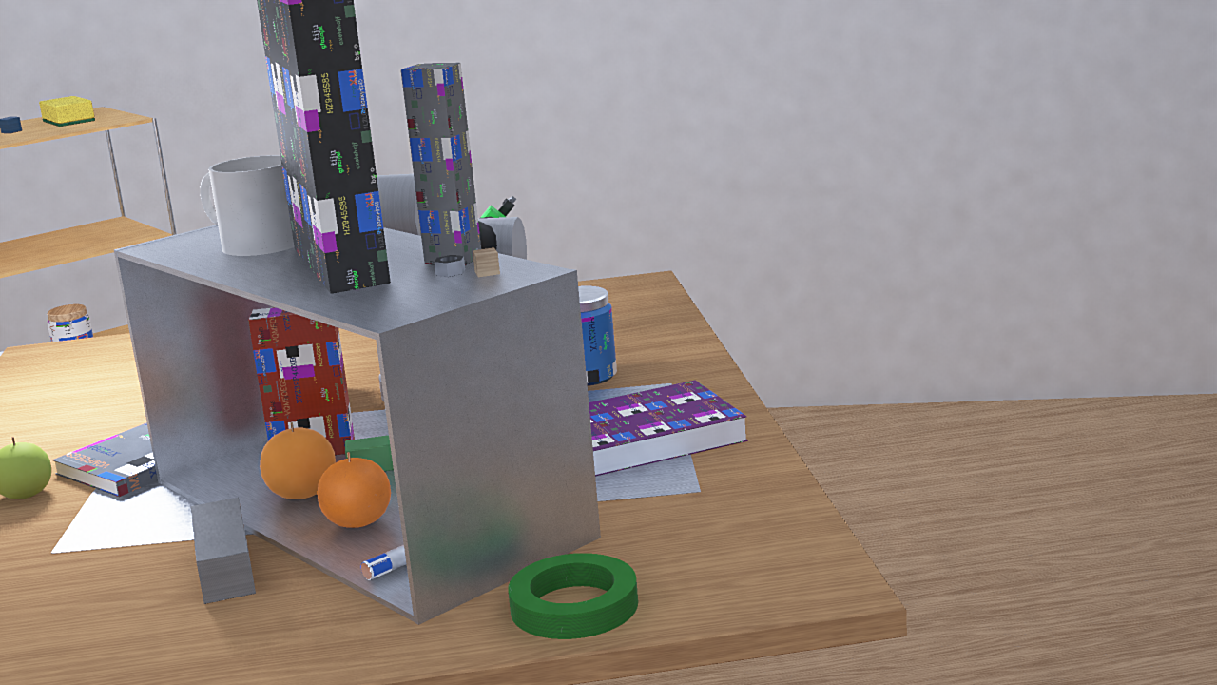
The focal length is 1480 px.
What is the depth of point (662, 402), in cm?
170.6
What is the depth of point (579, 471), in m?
1.417
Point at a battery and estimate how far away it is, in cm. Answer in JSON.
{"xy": [383, 563], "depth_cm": 139.2}
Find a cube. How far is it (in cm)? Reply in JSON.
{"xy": [486, 262], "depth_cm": 137.0}
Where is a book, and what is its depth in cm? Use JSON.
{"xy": [661, 425], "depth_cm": 164.0}
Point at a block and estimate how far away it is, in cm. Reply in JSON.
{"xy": [222, 551], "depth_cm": 139.1}
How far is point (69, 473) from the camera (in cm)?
170.9
